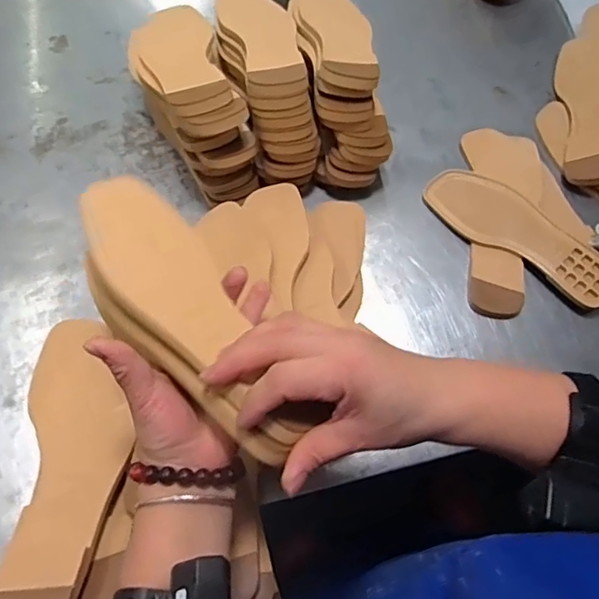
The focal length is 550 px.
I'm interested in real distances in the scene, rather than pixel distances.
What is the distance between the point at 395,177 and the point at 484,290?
0.17 meters

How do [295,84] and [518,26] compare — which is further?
[518,26]

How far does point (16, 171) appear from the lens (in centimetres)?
63.8

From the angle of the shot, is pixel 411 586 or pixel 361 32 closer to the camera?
pixel 411 586

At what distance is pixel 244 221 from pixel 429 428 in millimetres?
321

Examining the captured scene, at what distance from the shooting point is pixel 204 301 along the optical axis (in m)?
0.38

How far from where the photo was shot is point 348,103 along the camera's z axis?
57.0 cm

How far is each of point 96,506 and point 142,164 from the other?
1.234ft

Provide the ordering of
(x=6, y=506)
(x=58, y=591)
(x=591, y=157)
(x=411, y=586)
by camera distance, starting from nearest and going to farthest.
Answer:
1. (x=411, y=586)
2. (x=58, y=591)
3. (x=6, y=506)
4. (x=591, y=157)

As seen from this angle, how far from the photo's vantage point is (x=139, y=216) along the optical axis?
15.58 inches

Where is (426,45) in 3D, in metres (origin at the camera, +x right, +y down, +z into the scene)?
(0.170, -0.340, 0.708)

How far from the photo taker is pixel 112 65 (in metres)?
0.69

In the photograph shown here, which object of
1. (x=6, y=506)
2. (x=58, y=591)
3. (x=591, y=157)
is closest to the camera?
(x=58, y=591)

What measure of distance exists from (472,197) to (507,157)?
0.07 m

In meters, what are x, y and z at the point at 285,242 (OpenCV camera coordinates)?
(-0.013, -0.060, 0.566)

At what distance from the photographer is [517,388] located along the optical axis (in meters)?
0.32

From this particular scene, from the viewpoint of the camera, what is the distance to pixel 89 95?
0.68 metres

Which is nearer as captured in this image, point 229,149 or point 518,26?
point 229,149

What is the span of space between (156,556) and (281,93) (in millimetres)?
427

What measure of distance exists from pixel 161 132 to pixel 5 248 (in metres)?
0.21

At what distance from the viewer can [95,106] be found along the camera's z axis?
0.67 metres

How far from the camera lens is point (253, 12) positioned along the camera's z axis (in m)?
0.65

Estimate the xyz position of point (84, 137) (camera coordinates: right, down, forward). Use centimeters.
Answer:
(-25.0, -19.2, 65.9)
